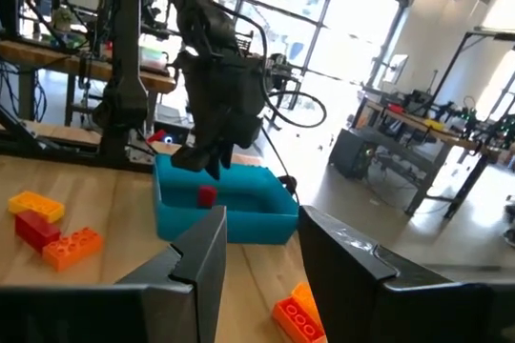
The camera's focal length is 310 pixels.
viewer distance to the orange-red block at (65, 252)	37.9cm
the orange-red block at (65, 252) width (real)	3.4cm
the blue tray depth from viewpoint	68.8cm
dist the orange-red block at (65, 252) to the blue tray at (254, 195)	39.7cm
